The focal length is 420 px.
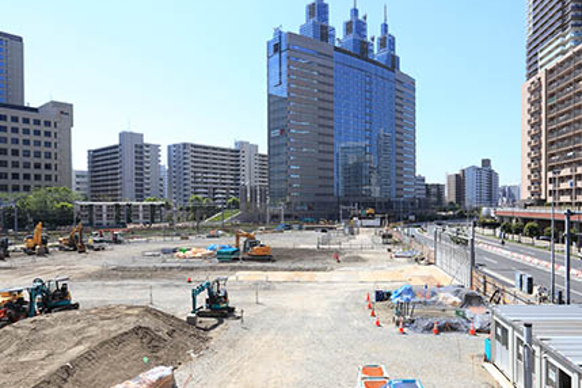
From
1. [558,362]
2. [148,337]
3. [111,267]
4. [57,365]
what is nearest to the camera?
[558,362]

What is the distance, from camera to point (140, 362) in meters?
17.7

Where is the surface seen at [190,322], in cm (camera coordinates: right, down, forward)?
(-536, 699, 2334)

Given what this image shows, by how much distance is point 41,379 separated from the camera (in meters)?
14.5

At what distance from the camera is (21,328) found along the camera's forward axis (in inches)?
771

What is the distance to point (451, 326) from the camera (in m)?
21.8

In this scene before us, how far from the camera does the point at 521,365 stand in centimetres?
1389

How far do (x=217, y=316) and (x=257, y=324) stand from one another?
2938 millimetres

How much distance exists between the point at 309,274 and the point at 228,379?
25.7 m

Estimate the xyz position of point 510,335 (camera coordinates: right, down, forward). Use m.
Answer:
(8.12, 5.24, 14.74)

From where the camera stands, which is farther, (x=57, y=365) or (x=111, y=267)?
(x=111, y=267)

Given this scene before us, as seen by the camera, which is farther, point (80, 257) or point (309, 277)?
point (80, 257)

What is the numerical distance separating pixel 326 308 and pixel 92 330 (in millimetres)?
13902

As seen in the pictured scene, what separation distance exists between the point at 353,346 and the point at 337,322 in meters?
4.54

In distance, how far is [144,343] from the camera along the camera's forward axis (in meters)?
19.1

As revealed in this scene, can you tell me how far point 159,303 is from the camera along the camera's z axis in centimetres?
3061

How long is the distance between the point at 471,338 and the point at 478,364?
3.81 m

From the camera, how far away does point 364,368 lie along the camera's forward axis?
49.0ft

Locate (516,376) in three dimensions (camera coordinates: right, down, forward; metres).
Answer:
(8.14, 6.60, 14.36)

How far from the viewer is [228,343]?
2099cm

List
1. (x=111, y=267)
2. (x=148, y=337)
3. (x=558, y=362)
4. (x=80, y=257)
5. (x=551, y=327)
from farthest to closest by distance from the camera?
(x=80, y=257)
(x=111, y=267)
(x=148, y=337)
(x=551, y=327)
(x=558, y=362)

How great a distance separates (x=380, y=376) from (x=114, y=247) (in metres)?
65.1

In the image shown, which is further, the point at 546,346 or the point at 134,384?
the point at 134,384
